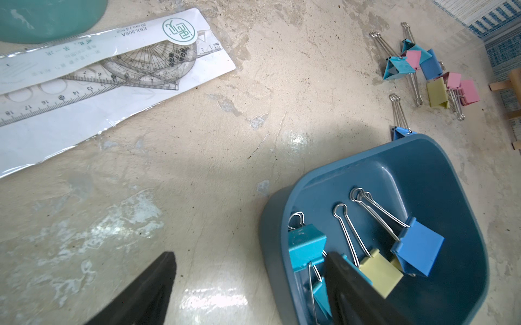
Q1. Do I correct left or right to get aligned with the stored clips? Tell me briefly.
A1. The answer is right.

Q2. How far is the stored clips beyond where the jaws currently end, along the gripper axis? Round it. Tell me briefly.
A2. 7 cm more.

